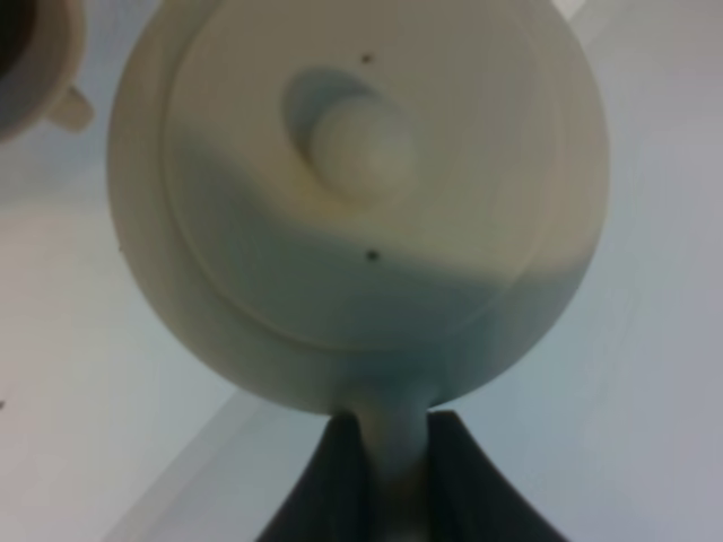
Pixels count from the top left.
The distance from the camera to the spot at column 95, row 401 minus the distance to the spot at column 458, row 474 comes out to 10 inches.
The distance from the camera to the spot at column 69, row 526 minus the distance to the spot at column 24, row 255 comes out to 7 inches.
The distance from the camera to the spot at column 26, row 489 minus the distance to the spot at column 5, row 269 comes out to 5 inches.
